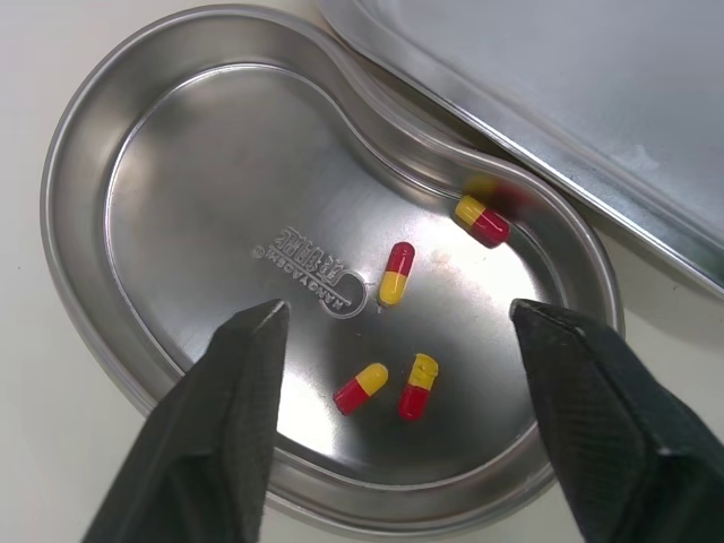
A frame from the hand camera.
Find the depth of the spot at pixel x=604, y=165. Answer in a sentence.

It's roughly 14.8 centimeters from the lens.

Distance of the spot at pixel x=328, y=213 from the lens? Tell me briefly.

Close to 15.6 centimeters.

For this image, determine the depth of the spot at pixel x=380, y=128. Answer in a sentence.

I'd say 14.2 centimeters.

